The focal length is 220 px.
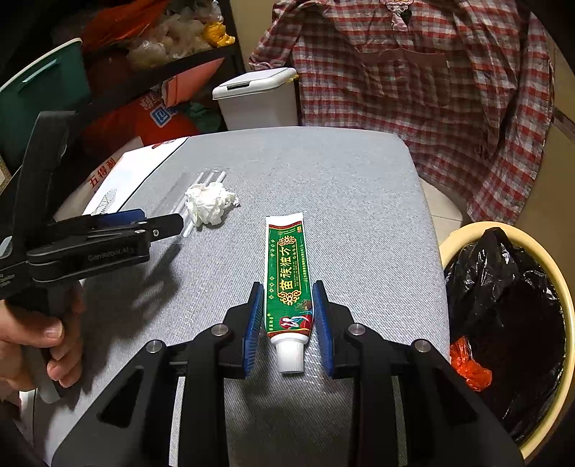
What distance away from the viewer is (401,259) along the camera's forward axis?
0.460ft

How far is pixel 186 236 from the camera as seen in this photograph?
182mm

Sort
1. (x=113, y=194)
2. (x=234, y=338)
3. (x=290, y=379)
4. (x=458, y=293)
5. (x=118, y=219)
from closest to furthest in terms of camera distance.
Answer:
(x=234, y=338) → (x=290, y=379) → (x=458, y=293) → (x=118, y=219) → (x=113, y=194)

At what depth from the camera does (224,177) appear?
0.756 ft

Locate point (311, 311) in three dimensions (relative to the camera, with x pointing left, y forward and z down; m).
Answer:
(-0.013, 0.115, 0.041)

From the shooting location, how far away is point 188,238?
0.591ft

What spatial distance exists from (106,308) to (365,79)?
79.2cm

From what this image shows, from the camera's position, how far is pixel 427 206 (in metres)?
0.168

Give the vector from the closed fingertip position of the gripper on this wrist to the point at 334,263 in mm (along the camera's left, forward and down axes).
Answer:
(-31, 17, -18)

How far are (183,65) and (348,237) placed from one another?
0.554 meters

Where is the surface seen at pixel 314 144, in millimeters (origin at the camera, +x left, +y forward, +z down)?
(-33, 250, -110)

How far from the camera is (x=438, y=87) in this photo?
14.92 inches

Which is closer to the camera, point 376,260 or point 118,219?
point 376,260

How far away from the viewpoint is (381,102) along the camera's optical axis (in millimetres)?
574

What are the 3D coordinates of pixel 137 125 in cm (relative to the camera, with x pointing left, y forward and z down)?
(35.8, 38.7, -26.1)

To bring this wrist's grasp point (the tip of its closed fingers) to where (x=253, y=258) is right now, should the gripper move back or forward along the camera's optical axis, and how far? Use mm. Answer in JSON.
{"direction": "forward", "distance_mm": 29}

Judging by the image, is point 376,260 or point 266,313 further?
point 376,260

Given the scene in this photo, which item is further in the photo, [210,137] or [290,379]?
[210,137]

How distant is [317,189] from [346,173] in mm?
37

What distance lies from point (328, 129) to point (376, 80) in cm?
44.9

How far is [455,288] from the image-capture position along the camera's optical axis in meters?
0.131

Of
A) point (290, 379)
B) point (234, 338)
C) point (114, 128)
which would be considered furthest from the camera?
point (114, 128)

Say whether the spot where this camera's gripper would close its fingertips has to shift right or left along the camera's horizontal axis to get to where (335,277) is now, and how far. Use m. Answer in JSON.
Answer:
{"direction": "right", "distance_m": 0.030}

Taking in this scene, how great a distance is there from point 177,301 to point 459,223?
0.700 m

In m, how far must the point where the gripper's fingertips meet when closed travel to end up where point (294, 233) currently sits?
0.048

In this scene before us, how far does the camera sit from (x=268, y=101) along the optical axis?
1.596 ft

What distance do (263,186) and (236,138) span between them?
0.135 m
